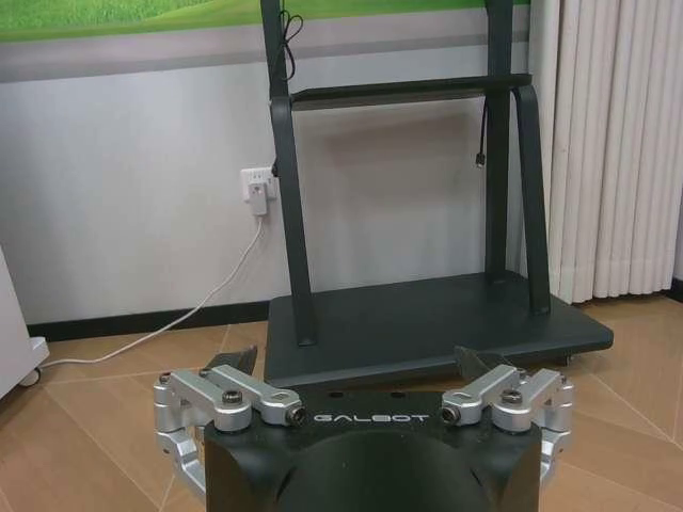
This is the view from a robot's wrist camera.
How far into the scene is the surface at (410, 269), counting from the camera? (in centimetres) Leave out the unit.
120.2
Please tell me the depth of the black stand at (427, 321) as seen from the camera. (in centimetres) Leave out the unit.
93.2
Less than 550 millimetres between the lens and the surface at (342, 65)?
no
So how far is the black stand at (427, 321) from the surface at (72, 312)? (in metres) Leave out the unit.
0.978
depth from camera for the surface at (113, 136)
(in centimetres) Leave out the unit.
104.7
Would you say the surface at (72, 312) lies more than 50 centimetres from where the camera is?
yes
